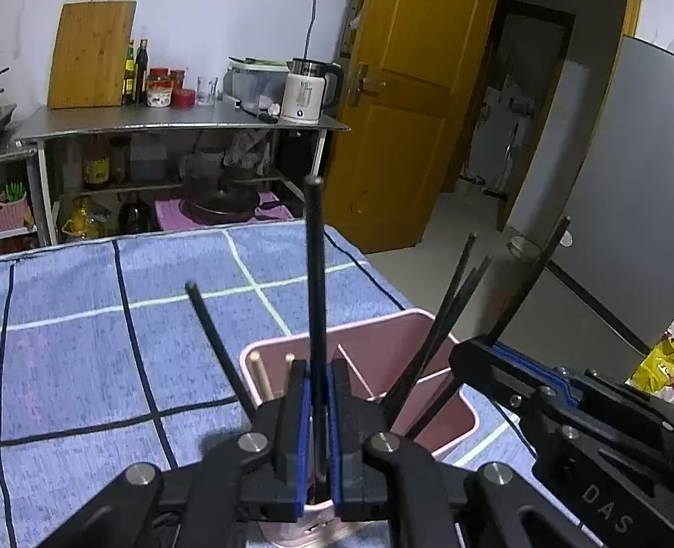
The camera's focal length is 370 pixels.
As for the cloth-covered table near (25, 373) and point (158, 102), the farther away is point (158, 102).
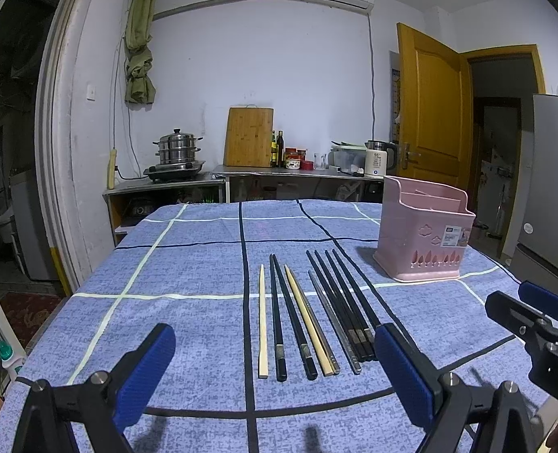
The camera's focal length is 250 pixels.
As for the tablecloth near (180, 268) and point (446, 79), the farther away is point (446, 79).
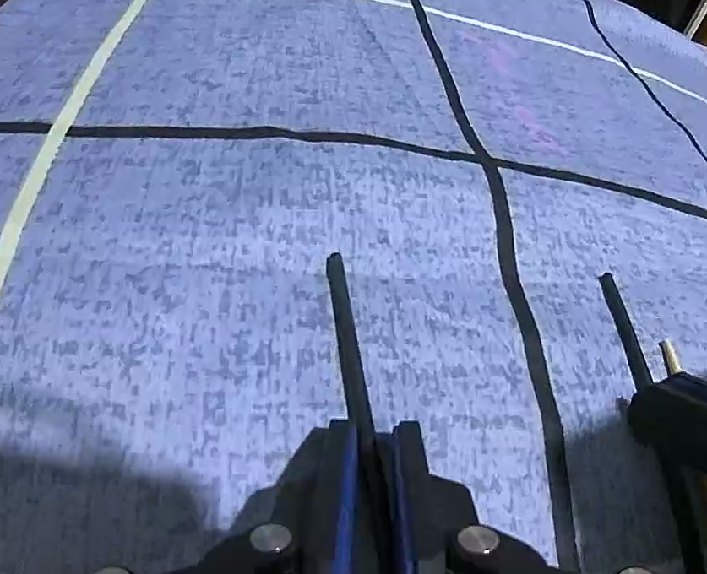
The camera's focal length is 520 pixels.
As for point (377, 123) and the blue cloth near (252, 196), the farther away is point (377, 123).
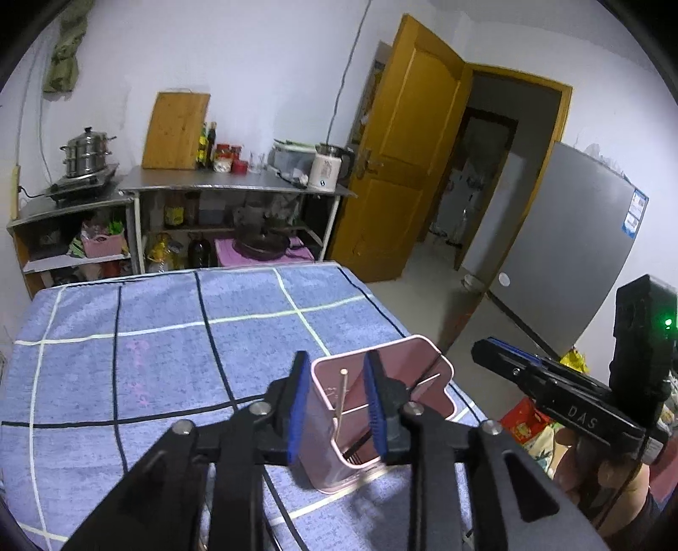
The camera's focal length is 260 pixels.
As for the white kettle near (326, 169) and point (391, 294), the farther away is point (391, 294).
